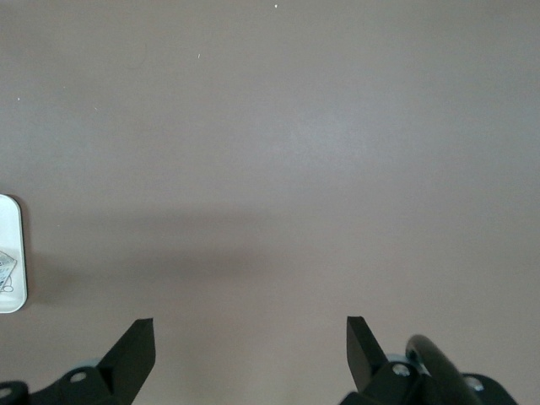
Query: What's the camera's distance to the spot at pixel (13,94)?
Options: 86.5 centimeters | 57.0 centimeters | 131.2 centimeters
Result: 57.0 centimeters
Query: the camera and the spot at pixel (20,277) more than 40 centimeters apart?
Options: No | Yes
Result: Yes
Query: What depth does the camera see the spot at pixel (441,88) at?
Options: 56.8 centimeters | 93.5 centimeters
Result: 56.8 centimeters
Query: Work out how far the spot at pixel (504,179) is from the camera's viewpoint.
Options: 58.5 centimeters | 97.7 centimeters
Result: 58.5 centimeters
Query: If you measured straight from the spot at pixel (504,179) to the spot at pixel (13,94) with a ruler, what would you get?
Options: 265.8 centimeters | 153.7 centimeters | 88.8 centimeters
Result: 88.8 centimeters
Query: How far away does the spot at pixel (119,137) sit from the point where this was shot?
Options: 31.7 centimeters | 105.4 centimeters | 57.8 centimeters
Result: 57.8 centimeters
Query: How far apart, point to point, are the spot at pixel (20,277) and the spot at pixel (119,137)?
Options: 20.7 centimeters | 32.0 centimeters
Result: 32.0 centimeters
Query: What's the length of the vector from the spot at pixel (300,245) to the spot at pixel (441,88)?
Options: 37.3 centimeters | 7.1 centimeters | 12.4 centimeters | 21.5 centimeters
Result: 37.3 centimeters
